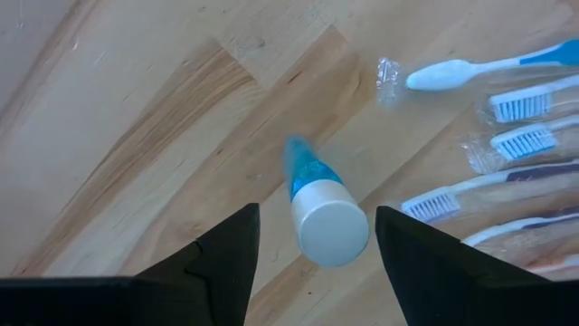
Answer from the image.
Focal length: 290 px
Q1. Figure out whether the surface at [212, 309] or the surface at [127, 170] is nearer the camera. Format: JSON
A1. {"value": "surface at [212, 309]"}

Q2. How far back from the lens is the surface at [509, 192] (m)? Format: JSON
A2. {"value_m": 0.198}

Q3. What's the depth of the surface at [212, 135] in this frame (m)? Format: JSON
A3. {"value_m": 0.180}

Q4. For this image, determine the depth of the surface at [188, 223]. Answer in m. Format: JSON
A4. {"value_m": 0.198}

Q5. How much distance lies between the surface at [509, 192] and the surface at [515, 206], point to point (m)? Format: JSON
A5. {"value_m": 0.013}

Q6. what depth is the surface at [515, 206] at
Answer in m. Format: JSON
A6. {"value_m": 0.202}

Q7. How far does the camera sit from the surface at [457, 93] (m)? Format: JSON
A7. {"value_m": 0.180}

